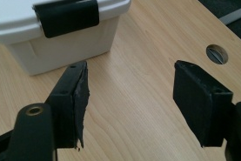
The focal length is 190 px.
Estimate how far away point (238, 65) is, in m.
0.38
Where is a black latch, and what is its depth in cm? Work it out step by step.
Pixel: (66, 14)
Edge pixels: (41, 21), (98, 7)
Size in pixels = sqrt((98 - 41)^2 + (21 - 7)^2) = 59 px
Real size ≈ 6.5 cm
Distance = focal length * real size / size in pixels = 190 * 6.5 / 59 = 20.9 cm
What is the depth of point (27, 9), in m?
0.20
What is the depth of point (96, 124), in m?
0.29
